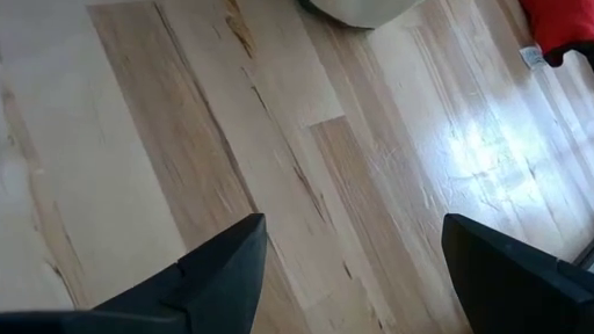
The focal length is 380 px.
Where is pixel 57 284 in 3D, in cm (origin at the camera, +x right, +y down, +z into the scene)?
(-10.8, 5.3, 17.7)

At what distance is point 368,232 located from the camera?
25.1 centimetres

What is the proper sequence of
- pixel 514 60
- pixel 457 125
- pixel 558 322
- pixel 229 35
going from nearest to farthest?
pixel 558 322
pixel 229 35
pixel 457 125
pixel 514 60

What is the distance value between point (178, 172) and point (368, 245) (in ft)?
0.421

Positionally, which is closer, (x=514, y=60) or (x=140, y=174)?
(x=140, y=174)

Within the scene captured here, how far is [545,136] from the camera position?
0.373 m

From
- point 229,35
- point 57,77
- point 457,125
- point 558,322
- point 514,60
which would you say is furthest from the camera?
point 514,60

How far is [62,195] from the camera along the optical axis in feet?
0.613

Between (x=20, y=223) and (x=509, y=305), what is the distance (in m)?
0.197

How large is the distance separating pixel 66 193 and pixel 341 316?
0.163 meters

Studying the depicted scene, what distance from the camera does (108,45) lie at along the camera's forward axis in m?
0.214

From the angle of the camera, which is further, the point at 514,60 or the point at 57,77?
the point at 514,60

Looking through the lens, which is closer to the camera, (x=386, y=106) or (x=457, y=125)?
(x=386, y=106)

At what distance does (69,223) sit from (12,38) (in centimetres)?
9.7

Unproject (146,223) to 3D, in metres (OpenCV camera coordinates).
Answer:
(-0.076, 0.029, 0.199)

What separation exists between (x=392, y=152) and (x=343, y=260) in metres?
0.091

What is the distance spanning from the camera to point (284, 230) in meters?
0.228

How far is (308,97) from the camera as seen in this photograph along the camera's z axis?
0.260 metres

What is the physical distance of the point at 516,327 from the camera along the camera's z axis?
0.231 feet

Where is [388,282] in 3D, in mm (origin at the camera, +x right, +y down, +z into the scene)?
(61, 77, 248)

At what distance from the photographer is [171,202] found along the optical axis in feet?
0.676

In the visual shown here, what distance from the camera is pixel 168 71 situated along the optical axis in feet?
0.736

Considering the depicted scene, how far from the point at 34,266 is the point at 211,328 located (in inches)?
5.87
